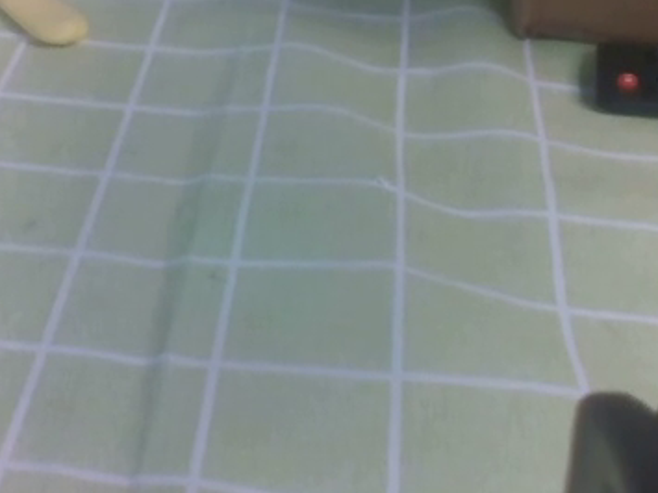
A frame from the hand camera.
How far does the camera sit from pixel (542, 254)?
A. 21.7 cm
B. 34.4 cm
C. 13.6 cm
B
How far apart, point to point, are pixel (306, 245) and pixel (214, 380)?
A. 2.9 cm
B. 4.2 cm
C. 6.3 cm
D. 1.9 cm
C
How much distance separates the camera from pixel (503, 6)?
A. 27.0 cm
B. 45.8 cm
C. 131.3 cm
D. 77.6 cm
B
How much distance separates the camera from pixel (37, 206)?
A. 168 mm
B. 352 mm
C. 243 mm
B
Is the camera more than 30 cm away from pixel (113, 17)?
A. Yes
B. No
A
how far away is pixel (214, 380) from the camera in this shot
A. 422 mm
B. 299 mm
B
